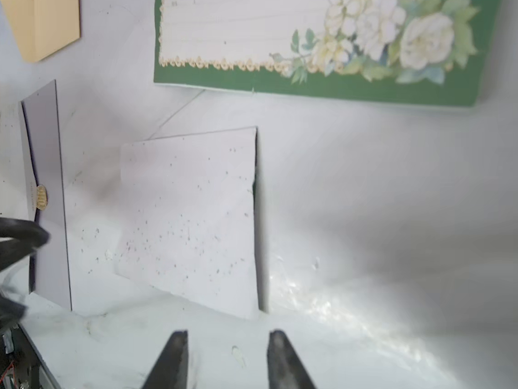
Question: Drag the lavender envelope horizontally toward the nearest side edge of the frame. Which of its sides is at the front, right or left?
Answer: left

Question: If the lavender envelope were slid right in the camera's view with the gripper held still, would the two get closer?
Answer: yes

